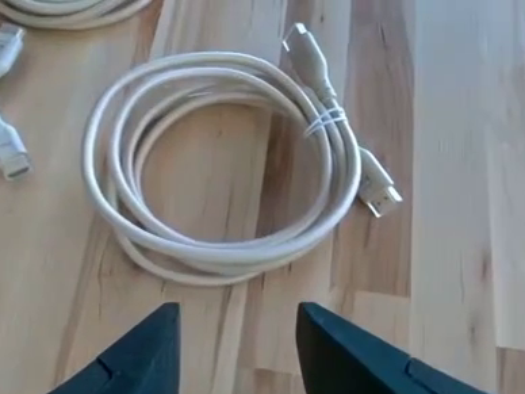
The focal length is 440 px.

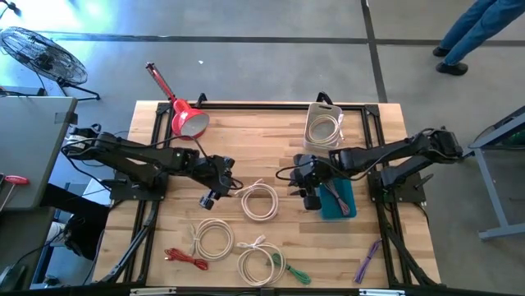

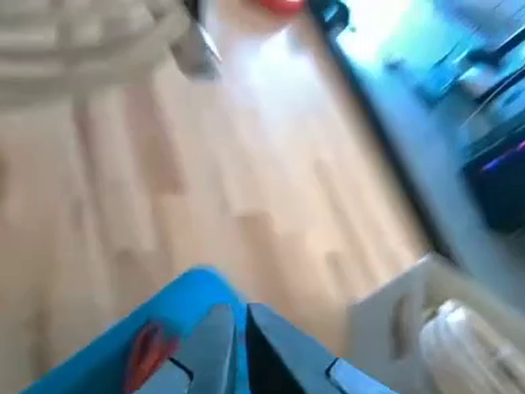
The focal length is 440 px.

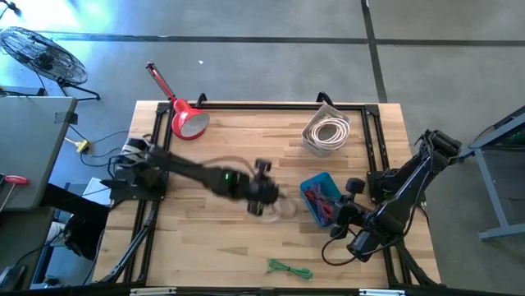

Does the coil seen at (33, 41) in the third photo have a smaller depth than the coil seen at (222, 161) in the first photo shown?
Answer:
no
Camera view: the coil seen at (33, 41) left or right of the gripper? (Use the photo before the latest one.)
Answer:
left
